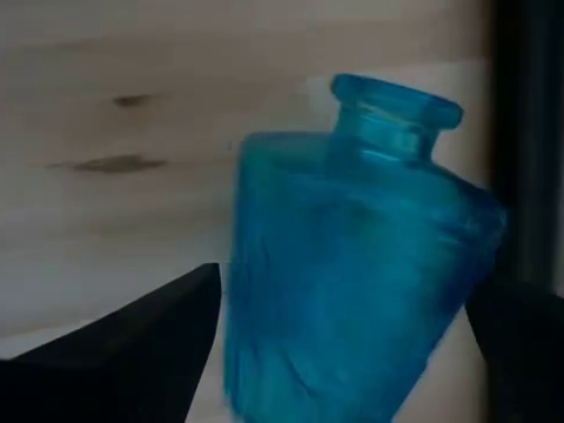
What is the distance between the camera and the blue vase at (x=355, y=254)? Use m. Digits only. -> 0.098
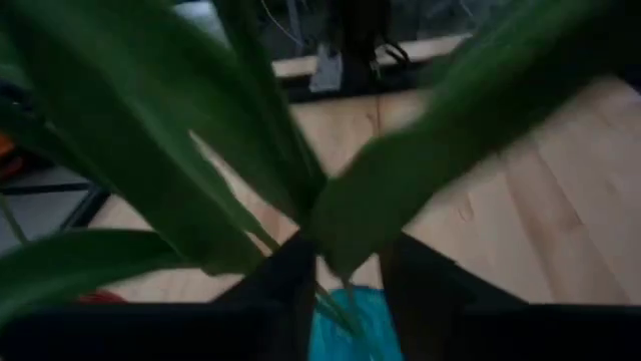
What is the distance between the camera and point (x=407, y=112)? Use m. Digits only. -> 0.473
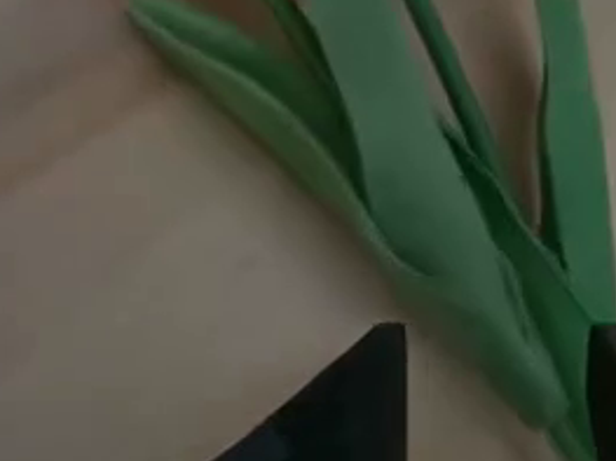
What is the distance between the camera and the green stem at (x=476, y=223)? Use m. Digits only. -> 0.121
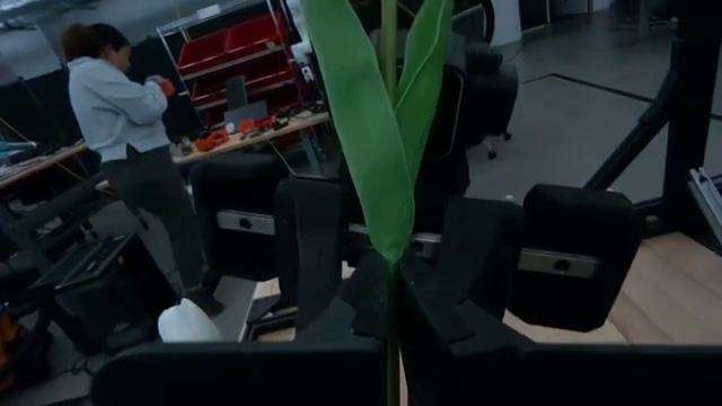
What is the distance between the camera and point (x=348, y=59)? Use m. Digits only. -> 0.105
